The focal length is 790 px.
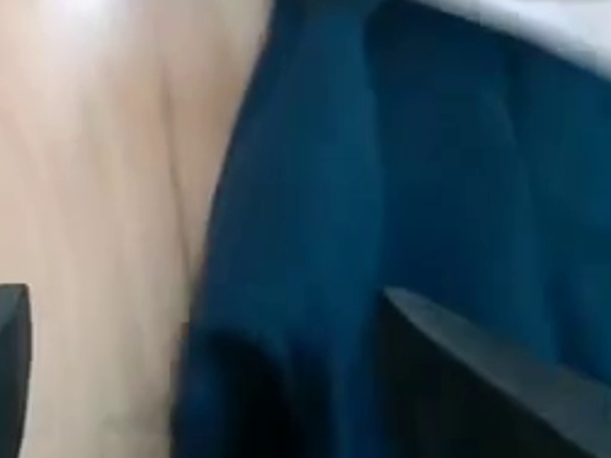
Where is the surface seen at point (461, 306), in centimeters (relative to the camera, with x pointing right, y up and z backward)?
(3.4, -1.7, -19.1)

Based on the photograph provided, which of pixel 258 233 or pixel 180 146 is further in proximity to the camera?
pixel 180 146

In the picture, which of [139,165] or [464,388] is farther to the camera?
[139,165]

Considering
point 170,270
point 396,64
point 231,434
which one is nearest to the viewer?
point 231,434

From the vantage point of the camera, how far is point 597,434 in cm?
7.4

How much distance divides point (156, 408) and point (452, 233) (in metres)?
0.10

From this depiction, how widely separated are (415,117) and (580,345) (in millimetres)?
77

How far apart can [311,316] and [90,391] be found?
1.68 inches

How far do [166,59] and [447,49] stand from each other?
106 millimetres

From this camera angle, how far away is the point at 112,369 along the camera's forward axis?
0.468 feet

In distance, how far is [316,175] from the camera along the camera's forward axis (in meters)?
0.18

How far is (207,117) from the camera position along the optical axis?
0.20 m

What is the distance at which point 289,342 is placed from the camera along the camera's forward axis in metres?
0.14

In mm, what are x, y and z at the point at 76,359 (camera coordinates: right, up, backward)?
(-42, -24, -141)

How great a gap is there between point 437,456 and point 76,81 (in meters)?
0.14

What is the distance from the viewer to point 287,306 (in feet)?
0.48

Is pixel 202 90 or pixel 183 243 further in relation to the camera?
pixel 202 90

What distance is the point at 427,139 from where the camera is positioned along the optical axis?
0.770 feet

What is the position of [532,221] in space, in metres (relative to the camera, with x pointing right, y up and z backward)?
(0.058, 0.002, -0.227)

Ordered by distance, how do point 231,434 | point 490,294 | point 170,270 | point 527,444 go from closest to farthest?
point 527,444 < point 231,434 < point 170,270 < point 490,294

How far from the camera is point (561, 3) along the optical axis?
0.34 m

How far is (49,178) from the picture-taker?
168mm

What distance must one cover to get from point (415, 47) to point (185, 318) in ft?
0.49
